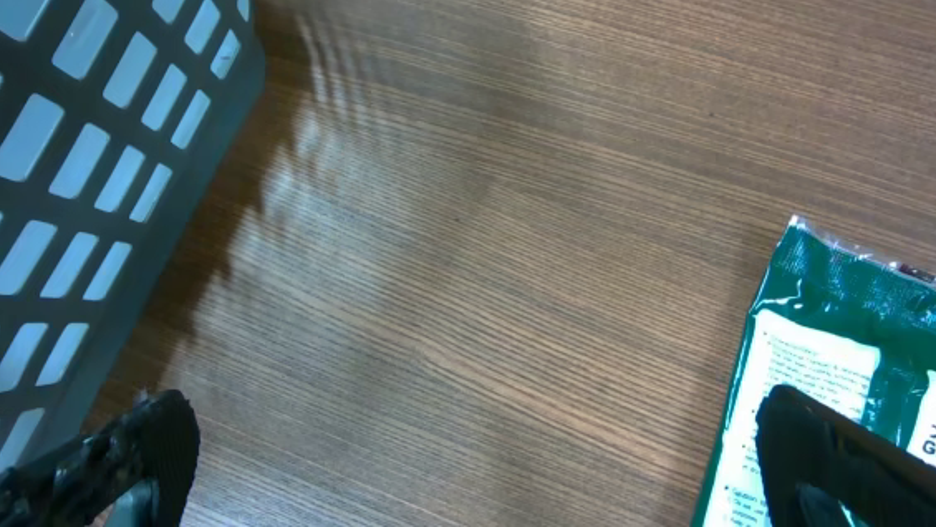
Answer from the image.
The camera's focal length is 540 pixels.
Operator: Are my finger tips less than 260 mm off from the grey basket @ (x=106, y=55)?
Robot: yes
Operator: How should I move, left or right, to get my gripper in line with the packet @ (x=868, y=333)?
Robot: right
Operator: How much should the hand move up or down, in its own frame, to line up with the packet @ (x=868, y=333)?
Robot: down: 72 mm
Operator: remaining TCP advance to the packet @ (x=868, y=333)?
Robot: 120 mm
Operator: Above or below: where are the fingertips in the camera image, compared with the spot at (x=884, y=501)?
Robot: above
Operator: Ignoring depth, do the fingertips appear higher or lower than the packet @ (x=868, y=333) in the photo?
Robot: lower
